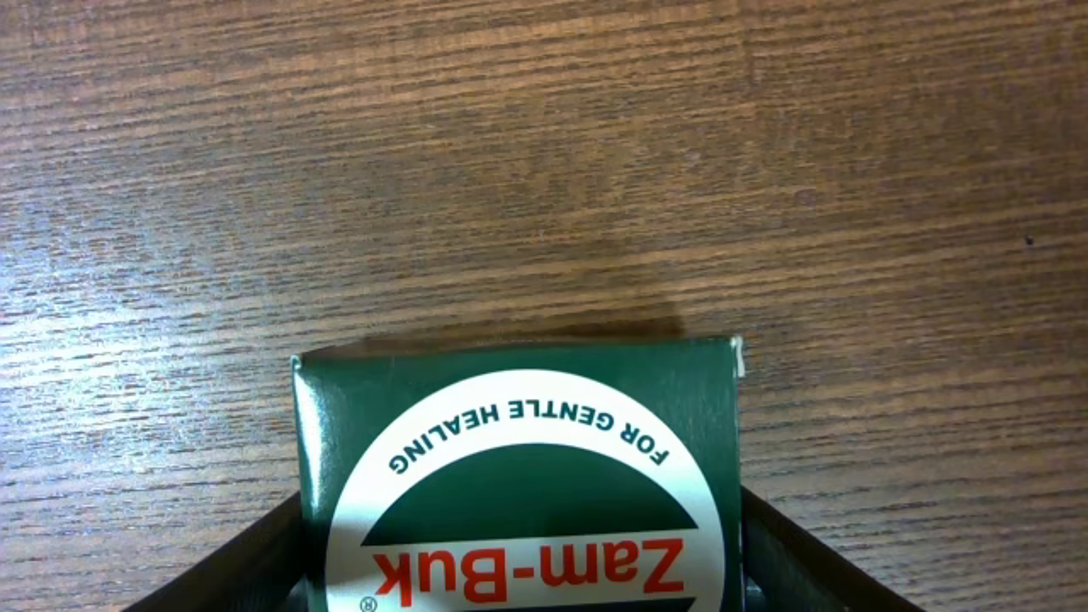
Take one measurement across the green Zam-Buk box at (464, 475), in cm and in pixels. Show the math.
True size: about 6.2 cm
Edges: (301, 475), (736, 475)
Size in pixels = 736 - 301 = 435 px
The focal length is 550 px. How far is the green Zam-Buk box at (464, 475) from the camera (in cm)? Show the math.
Depth = focal length * true size / size in pixels = 550 * 6.2 / 435 = 7.8 cm
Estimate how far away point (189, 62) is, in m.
0.11
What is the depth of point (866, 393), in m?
0.11
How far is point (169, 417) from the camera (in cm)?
10.7
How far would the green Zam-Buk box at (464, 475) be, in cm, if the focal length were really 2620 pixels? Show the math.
Depth = focal length * true size / size in pixels = 2620 * 6.2 / 435 = 37.3 cm
